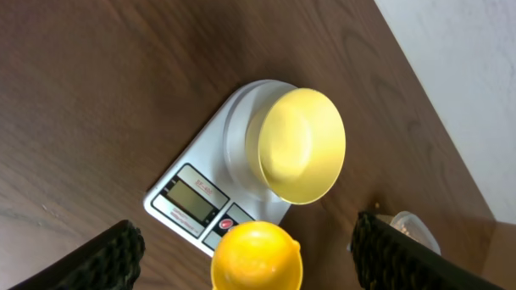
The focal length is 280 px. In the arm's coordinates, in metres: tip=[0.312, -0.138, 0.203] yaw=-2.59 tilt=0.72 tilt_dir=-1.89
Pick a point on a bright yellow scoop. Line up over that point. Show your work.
Bright yellow scoop: pixel (257, 257)
Going straight down, the gripper lands at: (128, 168)
Offset right in the image ≈ 0.064 m
Offset up in the image ≈ -0.055 m
Image right, in the arm's axes = (cos(yaw), sin(yaw)) = (cos(-2.59), sin(-2.59)) = (-0.852, -0.524)
Image up, in the arm's axes = (-sin(yaw), cos(yaw)) = (0.524, -0.852)
Move = offset right * image right + offset up * image up = 0.064 * (-0.852, -0.524) + (-0.055) * (0.524, -0.852) = (-0.083, 0.013) m
Goal = tip + move = (0.312, -0.138) + (-0.083, 0.013) = (0.229, -0.125) m
Length of the move = sqrt((-0.083)^2 + 0.013^2) = 0.084 m
Already lined up (within 0.02 m)? 0.084 >= 0.02, so no
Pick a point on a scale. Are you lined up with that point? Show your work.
Scale: pixel (208, 196)
Going straight down, the gripper lands at: (128, 168)
Offset right in the image ≈ 0.076 m
Offset up in the image ≈ -0.033 m
Image right, in the arm's axes = (cos(yaw), sin(yaw)) = (cos(-2.59), sin(-2.59)) = (-0.852, -0.524)
Image up, in the arm's axes = (-sin(yaw), cos(yaw)) = (0.524, -0.852)
Move = offset right * image right + offset up * image up = 0.076 * (-0.852, -0.524) + (-0.033) * (0.524, -0.852) = (-0.082, -0.012) m
Goal = tip + move = (0.312, -0.138) + (-0.082, -0.012) = (0.230, -0.150) m
Length of the move = sqrt((-0.082)^2 + (-0.012)^2) = 0.083 m
Lined up (within 0.02 m)? 0.083 >= 0.02, so no
